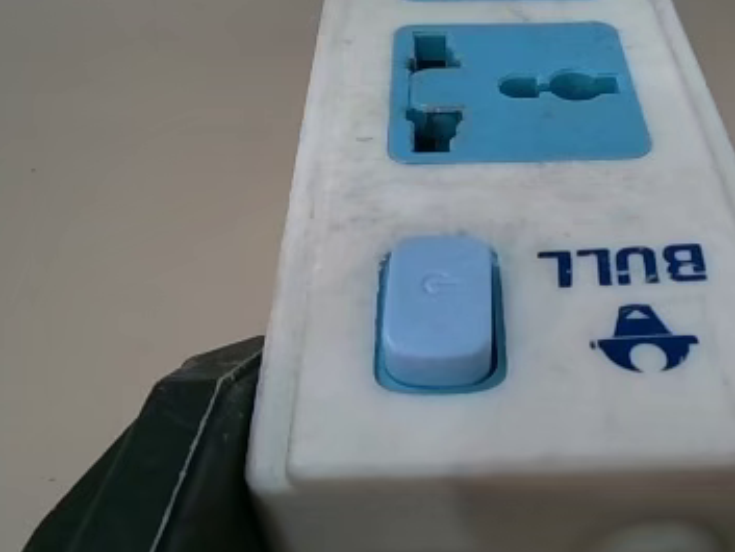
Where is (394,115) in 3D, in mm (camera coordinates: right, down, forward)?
(4, -20, 104)

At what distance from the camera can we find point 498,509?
0.070 m

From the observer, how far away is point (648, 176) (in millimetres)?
91

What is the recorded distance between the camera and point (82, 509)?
0.217 ft

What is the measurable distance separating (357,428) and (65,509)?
2.4 cm

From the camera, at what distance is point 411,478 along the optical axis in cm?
6.8

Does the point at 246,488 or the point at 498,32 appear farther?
the point at 498,32

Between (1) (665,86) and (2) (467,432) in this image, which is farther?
(1) (665,86)

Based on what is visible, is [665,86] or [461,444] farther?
[665,86]

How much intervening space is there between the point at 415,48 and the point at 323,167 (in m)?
0.028

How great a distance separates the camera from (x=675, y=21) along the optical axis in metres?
0.115

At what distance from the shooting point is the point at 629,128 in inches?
3.83

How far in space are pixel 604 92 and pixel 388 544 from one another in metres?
0.067

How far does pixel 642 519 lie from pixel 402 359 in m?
0.026

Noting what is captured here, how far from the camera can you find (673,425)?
6.8cm

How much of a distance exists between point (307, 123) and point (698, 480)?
6.4 cm

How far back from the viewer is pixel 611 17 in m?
0.117

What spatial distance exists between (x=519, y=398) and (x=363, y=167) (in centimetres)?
3.7

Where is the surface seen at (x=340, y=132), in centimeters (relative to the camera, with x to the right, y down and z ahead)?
(-0.3, -1.8, 10.3)

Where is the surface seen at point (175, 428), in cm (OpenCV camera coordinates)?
(-1.6, 1.3, 7.3)

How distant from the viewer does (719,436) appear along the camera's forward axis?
67 millimetres
